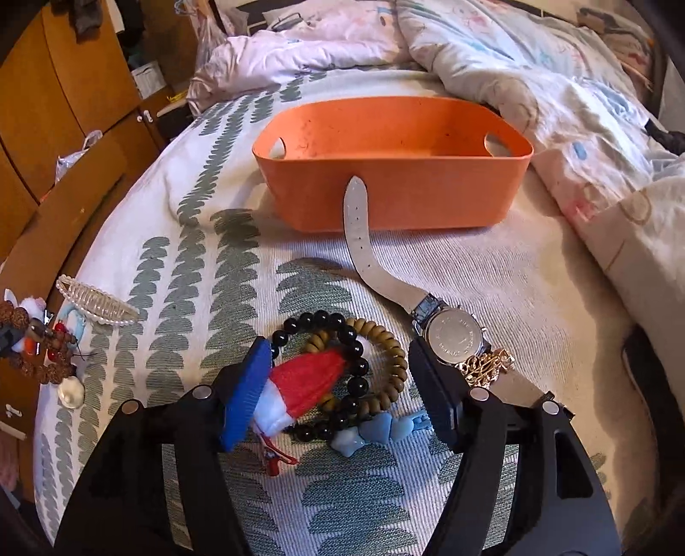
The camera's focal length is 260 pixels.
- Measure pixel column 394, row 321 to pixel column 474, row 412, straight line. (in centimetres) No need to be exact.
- 8 cm
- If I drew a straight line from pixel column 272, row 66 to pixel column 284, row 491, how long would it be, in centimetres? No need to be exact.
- 78 cm
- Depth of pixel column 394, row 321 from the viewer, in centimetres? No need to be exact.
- 15 cm
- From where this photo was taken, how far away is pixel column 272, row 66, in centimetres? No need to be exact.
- 51 cm
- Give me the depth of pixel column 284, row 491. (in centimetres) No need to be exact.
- 9 cm
